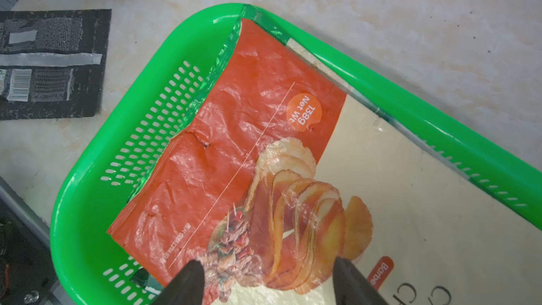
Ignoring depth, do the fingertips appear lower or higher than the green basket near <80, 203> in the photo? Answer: In the photo, the fingertips appear lower than the green basket near <80, 203>.
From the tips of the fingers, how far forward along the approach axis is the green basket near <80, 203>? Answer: The green basket near <80, 203>: 0.071 m.
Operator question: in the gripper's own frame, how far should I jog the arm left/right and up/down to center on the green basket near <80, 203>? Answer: Move 0.157 m left and 0.031 m down.
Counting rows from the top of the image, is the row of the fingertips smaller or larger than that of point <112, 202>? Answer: The row number is larger for the fingertips.
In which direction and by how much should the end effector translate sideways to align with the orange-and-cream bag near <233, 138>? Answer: It's 0.029 m left.
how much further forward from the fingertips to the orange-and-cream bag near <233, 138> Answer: About 0.082 m along the axis.
